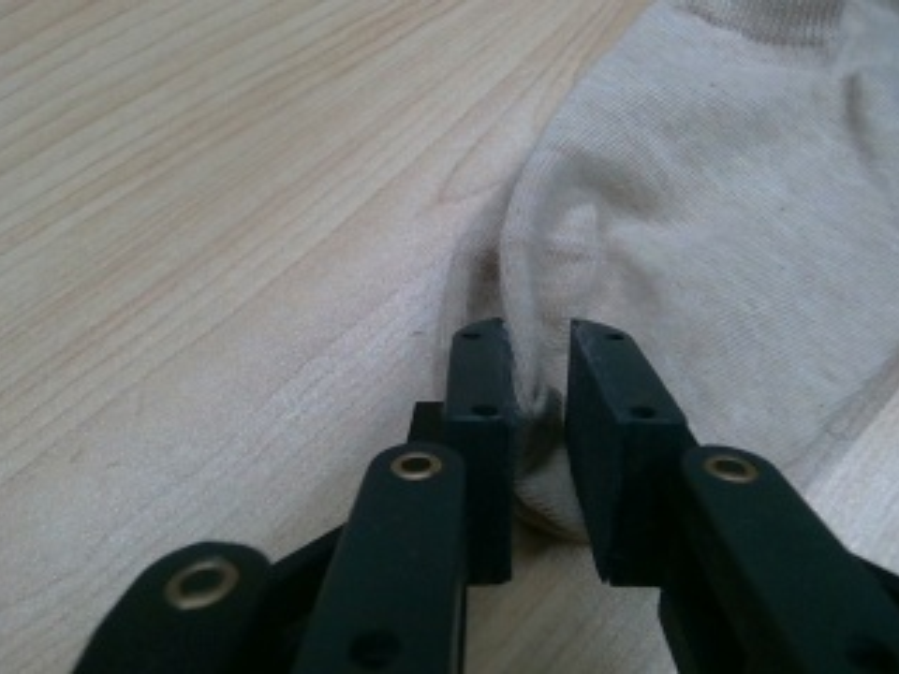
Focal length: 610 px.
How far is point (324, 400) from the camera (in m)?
0.119
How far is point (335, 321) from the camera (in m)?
0.126
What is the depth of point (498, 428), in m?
0.073
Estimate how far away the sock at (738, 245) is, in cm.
12.1
